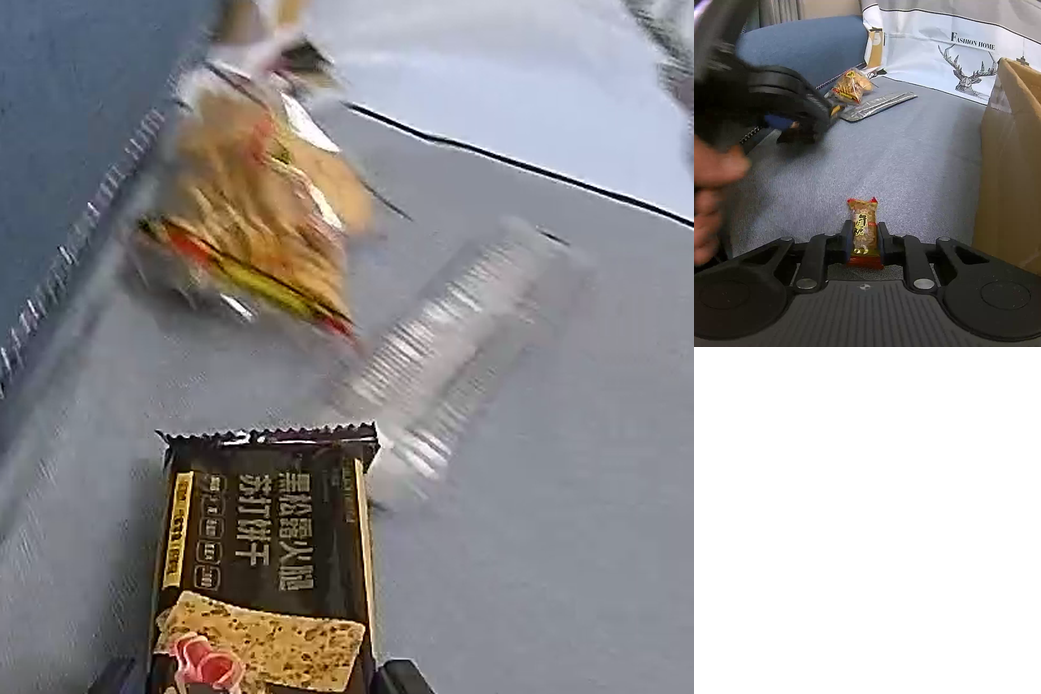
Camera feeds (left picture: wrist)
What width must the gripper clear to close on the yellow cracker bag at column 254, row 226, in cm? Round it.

7 cm

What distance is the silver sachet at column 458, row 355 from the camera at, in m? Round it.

0.28 m

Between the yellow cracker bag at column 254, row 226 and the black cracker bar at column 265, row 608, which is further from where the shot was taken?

the yellow cracker bag

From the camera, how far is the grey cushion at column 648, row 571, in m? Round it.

0.24 m

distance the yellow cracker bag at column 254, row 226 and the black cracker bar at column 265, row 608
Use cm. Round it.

16 cm

